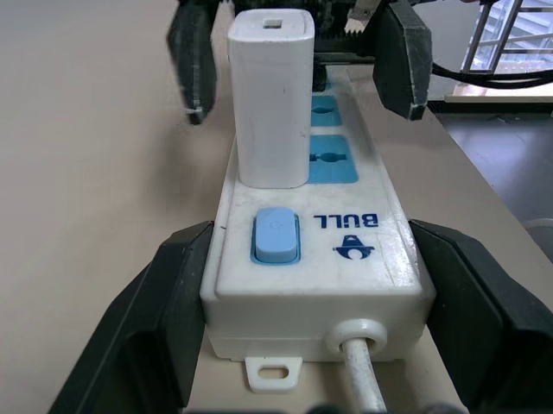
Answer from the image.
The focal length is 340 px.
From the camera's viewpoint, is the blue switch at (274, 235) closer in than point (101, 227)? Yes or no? yes
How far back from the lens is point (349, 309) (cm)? ~8.2 cm
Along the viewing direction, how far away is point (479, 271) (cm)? ~6.9 cm
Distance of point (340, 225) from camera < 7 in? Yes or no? yes
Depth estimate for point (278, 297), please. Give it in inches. ~3.2 in
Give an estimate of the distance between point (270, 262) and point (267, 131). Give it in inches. ~1.5 in
